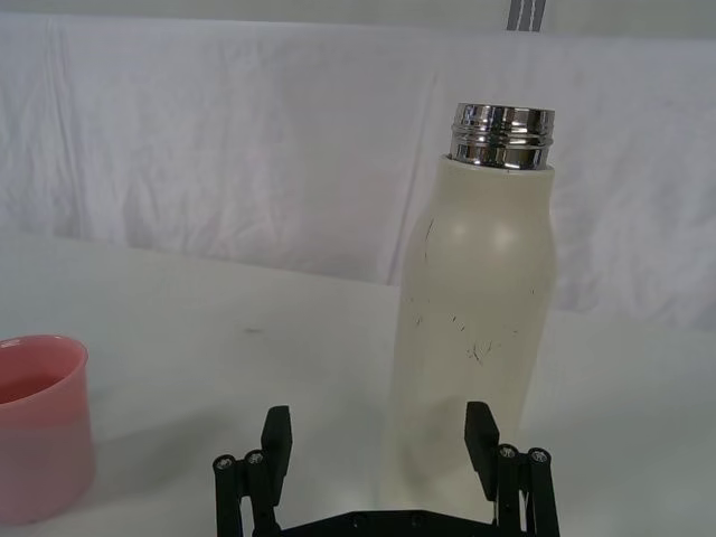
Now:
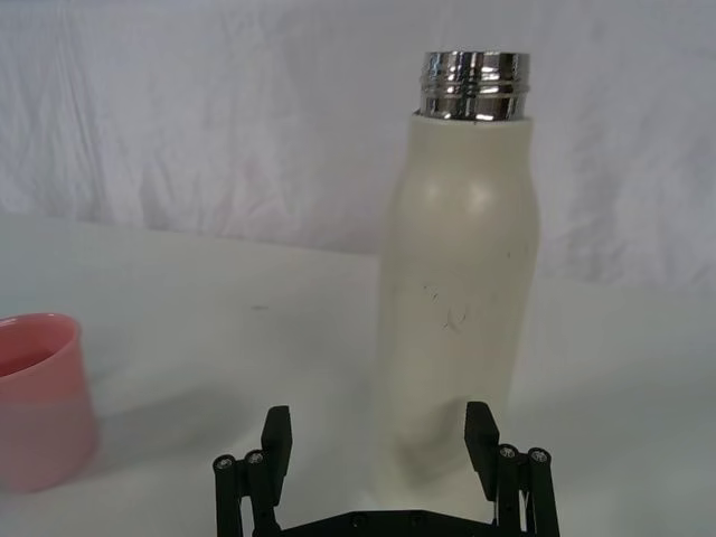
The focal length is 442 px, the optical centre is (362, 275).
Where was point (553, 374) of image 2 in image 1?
[541, 399]
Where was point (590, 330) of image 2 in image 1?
[571, 357]
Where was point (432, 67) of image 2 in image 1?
[465, 118]
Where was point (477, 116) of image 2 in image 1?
[505, 165]
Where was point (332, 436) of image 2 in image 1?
[334, 462]
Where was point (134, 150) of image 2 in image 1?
[120, 167]
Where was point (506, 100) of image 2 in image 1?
[532, 151]
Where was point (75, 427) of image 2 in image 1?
[76, 454]
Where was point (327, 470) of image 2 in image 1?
[331, 496]
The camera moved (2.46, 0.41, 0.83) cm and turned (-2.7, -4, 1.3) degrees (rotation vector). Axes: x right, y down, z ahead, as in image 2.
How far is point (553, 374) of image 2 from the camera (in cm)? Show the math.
Same point in image 1: (541, 399)
Lens distortion: small
With the camera's turn undone = (541, 399) rotated by (2.7, 4, -1.3) degrees = (578, 376)
Parallax in x = 578 - 553 = 25 px
Pixels from centre = 578 - 362 = 216 px
Depth = (focal length * move right - pixels from centre * move ahead) / parallax = (442 * 2.46 - 216 * 0.83) / 25 = (1087.32 - 179.28) / 25 = 908.04 / 25 = 36.3 cm
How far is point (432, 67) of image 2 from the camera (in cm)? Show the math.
Same point in image 1: (465, 118)
Lens distortion: small
With the camera's turn undone = (465, 118) rotated by (2.7, 4, -1.3) degrees = (496, 88)
Parallax in x = 496 - 432 = 64 px
Pixels from centre = 496 - 362 = 134 px
Depth = (focal length * move right - pixels from centre * move ahead) / parallax = (442 * 2.46 - 134 * 0.83) / 64 = (1087.32 - 111.22) / 64 = 976.1 / 64 = 15.3 cm
